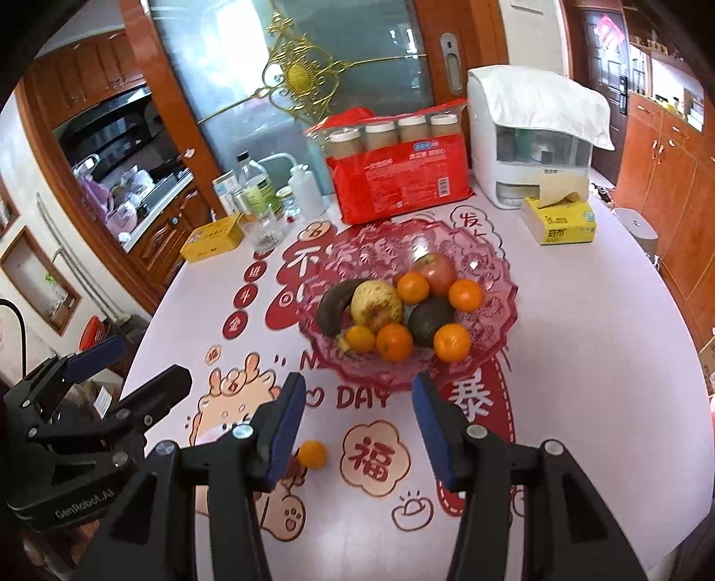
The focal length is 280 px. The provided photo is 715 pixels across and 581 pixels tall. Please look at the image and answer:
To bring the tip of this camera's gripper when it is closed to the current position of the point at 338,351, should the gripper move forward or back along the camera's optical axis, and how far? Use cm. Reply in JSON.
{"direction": "forward", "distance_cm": 18.1}

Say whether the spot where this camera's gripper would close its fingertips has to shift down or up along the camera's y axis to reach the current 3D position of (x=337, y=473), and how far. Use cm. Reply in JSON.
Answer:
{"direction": "down", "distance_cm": 15.4}

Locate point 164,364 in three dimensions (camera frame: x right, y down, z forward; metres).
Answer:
(-0.390, 0.114, 0.440)

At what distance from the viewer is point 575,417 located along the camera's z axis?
0.23m

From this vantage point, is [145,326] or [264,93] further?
[145,326]

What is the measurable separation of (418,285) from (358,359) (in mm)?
114

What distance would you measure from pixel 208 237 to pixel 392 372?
23.20 inches

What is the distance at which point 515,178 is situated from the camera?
41.2cm

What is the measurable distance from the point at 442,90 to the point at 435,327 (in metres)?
0.55

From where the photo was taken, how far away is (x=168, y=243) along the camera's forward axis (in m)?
1.31

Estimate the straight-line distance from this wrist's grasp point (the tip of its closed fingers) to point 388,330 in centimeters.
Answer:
18.3

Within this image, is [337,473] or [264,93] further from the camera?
[264,93]

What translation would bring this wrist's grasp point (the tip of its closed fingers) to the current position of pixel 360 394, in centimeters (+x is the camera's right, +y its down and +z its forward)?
(0.2, 7.2, 20.0)

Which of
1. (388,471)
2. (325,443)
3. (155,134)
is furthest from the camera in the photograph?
(155,134)

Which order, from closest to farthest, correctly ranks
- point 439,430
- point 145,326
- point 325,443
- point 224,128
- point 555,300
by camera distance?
point 439,430 → point 325,443 → point 555,300 → point 224,128 → point 145,326

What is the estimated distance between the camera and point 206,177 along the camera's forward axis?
630 mm

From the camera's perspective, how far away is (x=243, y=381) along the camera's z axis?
37.8cm

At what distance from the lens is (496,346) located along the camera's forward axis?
25.2 centimetres

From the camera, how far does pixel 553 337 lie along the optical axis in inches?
12.04

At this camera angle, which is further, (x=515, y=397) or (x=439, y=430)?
(x=515, y=397)

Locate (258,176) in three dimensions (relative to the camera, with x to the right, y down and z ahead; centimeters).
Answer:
(-23.9, -31.5, 57.2)

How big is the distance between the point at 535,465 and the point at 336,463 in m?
0.27

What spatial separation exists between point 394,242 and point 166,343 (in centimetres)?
50.1

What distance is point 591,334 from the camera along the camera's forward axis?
0.29 meters

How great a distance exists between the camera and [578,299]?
0.33 metres

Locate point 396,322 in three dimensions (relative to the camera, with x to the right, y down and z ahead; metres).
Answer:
(0.047, 0.018, 0.333)

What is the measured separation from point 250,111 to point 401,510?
0.84m
